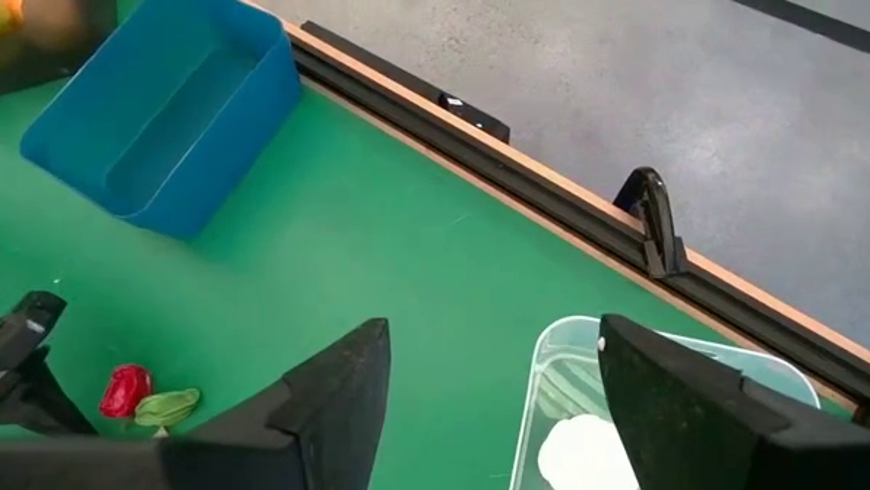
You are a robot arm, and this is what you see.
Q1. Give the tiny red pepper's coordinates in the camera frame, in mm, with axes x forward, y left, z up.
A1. (322, 213, -87)

